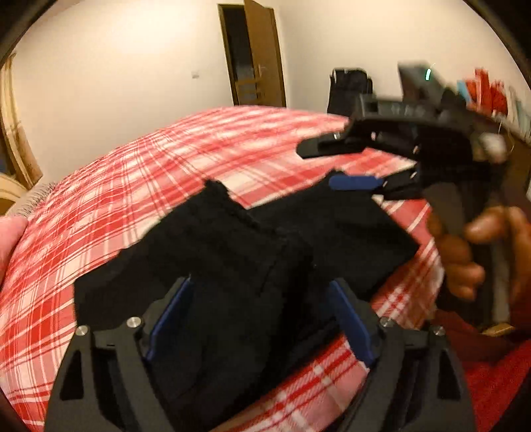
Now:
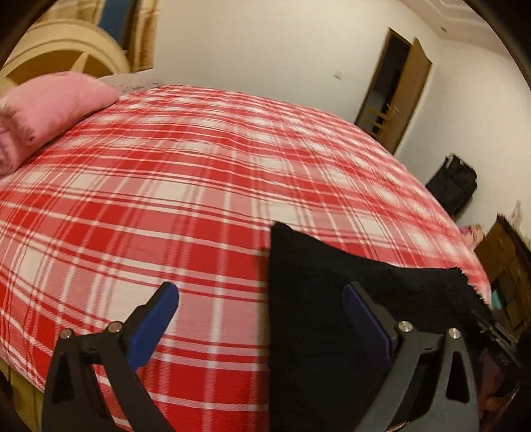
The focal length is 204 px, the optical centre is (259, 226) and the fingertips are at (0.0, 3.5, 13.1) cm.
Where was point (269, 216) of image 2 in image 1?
[137, 237]
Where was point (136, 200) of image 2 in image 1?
[55, 288]
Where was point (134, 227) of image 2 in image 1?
[58, 306]
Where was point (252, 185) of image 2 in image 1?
[124, 222]
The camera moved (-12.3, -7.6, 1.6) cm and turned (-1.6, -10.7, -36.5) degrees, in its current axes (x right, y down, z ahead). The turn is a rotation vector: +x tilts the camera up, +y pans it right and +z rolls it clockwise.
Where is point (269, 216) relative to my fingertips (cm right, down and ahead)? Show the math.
Same point in image 1: (137, 237)
Lens distortion: too large to triangulate
Depth: about 28.6 cm
Right of the camera = (x - centre x) * depth / focal length = (269 - 259) * 28.6 / 204 = 1.4 cm
Down from the camera = (y - centre y) * depth / focal length = (216 - 226) * 28.6 / 204 = -1.4 cm
From the fingertips = (right, down, depth) - fingertips = (1.4, -1.4, 28.6) - (0.0, 3.5, 13.1) = (1.4, -4.9, 15.5) cm
Between the fingers? no
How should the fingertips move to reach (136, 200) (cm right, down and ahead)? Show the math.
Same point in image 1: (55, 288)
Lens distortion: too large to triangulate
Depth: about 23.4 cm
Right of the camera: about -16.3 cm
Down from the camera: about -3.4 cm
From the fingertips = (right, down, depth) - fingertips = (-16.3, -3.4, 23.4) - (0.0, 3.5, 13.1) = (-16.3, -6.9, 10.3) cm
Between the fingers? no
